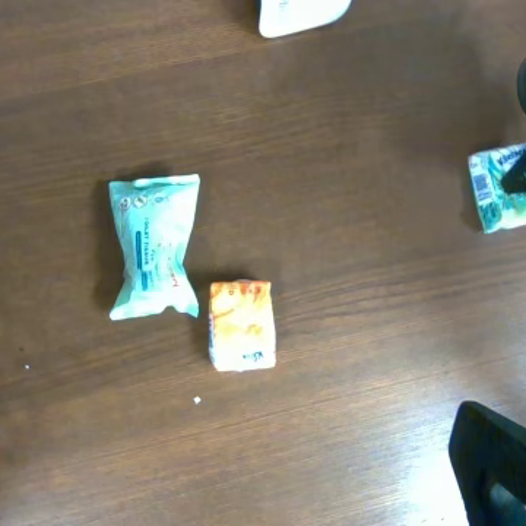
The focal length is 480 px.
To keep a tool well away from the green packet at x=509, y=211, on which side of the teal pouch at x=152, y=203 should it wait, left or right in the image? left
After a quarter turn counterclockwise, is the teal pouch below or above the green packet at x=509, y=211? below
